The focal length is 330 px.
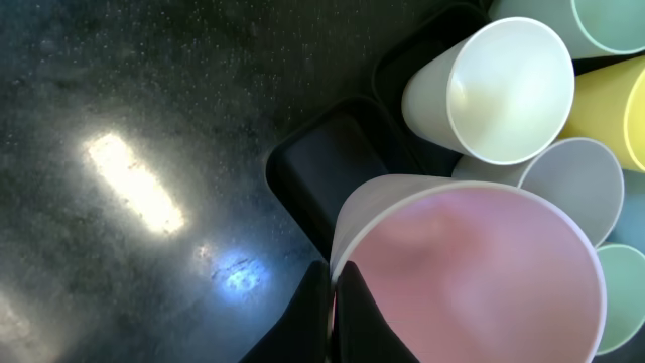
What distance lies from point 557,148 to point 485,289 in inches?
4.60

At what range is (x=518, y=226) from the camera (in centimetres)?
11.7

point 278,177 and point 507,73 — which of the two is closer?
point 507,73

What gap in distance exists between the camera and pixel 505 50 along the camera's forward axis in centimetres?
17.9

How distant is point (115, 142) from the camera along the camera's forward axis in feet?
0.72

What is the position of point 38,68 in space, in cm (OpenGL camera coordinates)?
(-17.5, 7.2, -20.5)

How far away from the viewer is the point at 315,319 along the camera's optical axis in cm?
7.0

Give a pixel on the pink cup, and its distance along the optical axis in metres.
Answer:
(474, 272), 0.138 metres

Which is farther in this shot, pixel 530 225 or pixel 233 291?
pixel 233 291

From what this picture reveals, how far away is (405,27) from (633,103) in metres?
0.15

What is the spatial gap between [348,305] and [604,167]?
204 mm

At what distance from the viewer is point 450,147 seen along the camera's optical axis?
0.636ft

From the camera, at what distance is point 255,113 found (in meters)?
0.23

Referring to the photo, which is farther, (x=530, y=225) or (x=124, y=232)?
(x=124, y=232)

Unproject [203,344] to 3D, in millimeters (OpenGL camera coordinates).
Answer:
(-85, -123, -247)

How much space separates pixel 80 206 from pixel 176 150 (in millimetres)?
74

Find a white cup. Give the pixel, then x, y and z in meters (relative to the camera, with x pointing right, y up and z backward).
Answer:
[500,91], at (0.111, 0.055, -0.194)

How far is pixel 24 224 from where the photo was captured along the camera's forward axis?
21.4 cm

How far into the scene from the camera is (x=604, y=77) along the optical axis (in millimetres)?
205
